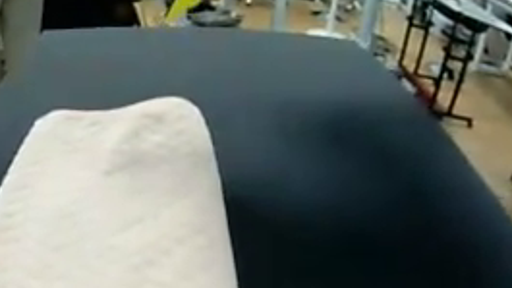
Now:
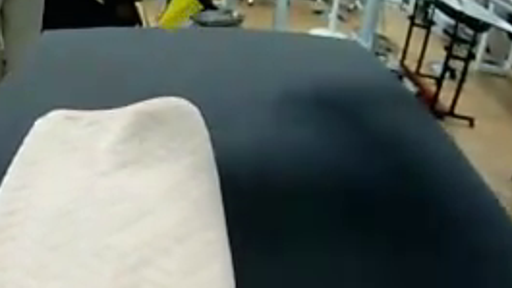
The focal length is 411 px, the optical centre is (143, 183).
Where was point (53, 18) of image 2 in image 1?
[52, 18]
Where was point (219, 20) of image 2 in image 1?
[217, 20]
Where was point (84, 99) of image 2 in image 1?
[83, 99]
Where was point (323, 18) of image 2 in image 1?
[321, 18]
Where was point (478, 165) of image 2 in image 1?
[477, 165]
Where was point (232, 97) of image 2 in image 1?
[232, 98]
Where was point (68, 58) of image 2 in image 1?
[68, 59]
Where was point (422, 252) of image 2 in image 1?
[422, 252]
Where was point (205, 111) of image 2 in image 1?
[206, 111]
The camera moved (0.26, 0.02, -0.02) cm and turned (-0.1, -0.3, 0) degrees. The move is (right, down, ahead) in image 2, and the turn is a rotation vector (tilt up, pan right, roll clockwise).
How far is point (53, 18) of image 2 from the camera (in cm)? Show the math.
In image 1: (52, 18)
Lens distortion: too large to triangulate
Estimated depth ~ 169.5 cm
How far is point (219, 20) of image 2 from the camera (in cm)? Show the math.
In image 1: (217, 20)
Lens distortion: too large to triangulate
Estimated depth ~ 215.2 cm
